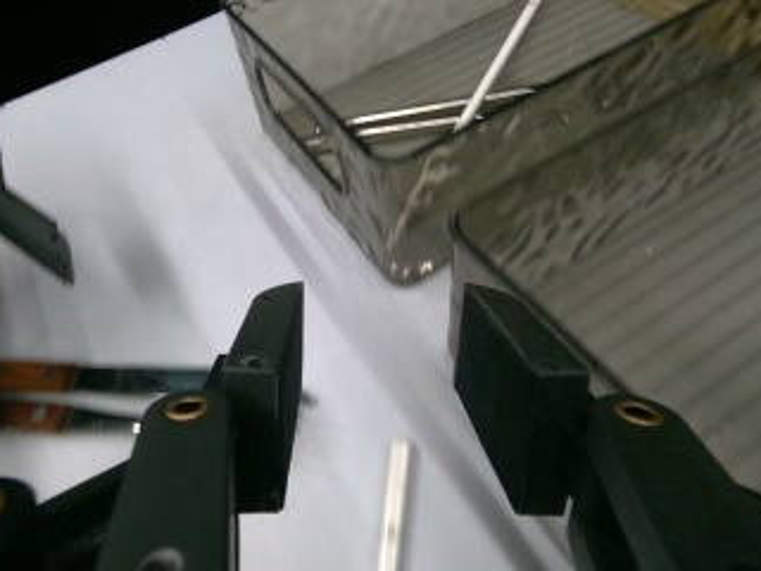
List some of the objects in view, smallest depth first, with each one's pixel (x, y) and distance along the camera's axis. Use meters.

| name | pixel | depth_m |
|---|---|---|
| white stick | [395, 491] | 0.182 |
| white stick | [462, 122] | 0.281 |
| gray translucent plastic basket | [312, 67] | 0.305 |

